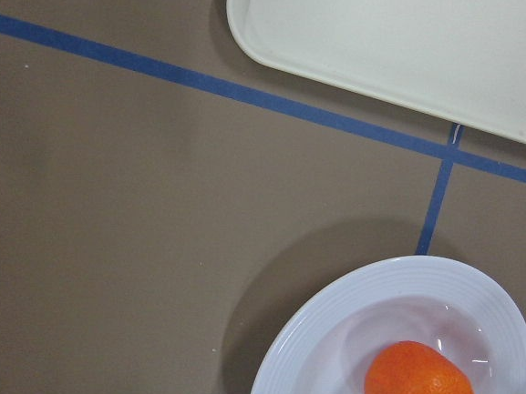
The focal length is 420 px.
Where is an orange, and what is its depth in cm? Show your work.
Pixel: (411, 378)
Opposite edges: (366, 377), (466, 377)
Apparent span = 466 - 366 = 100 px
Real span ≈ 6.6 cm
Distance from the camera = focal length · real span / apparent span = 420 · 6.6 / 100 = 27.7 cm
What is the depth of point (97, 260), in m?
0.27
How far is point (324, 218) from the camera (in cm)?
29.8
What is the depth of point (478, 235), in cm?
32.8
